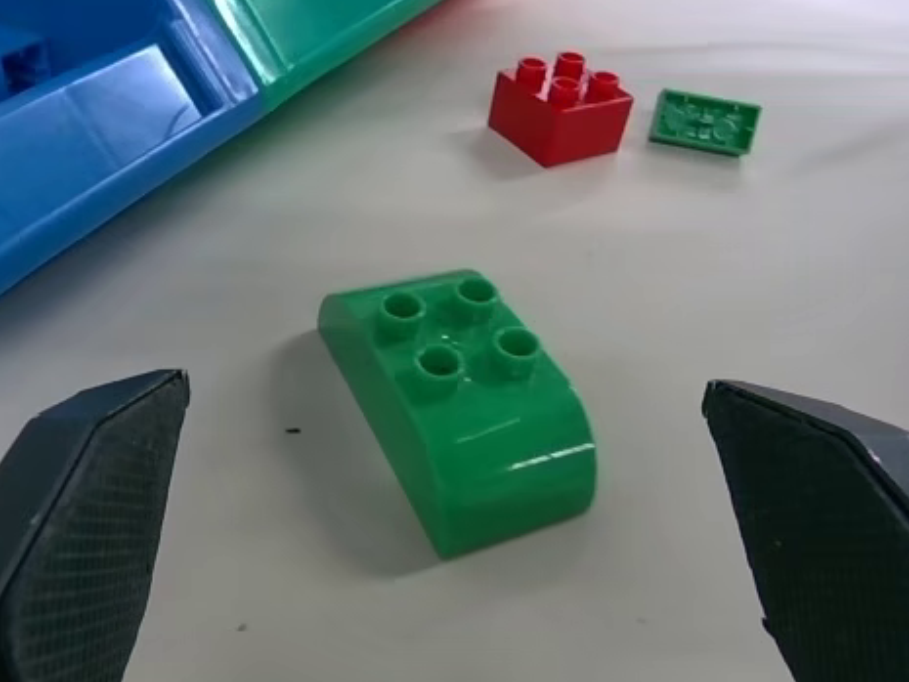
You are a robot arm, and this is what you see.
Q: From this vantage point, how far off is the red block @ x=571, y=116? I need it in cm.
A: approximately 22.0 centimetres
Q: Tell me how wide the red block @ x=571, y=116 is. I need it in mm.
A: approximately 41 millimetres
